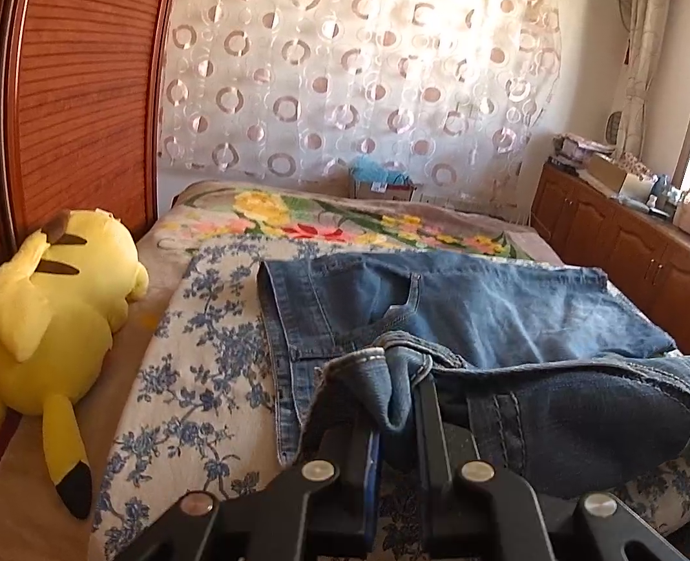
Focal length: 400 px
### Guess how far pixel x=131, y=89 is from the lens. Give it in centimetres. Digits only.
93.7

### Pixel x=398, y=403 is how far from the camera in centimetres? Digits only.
11.1

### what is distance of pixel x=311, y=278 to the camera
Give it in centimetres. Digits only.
42.8

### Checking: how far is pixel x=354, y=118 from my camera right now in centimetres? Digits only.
204.8

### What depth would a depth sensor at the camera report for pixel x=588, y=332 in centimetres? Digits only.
43.2

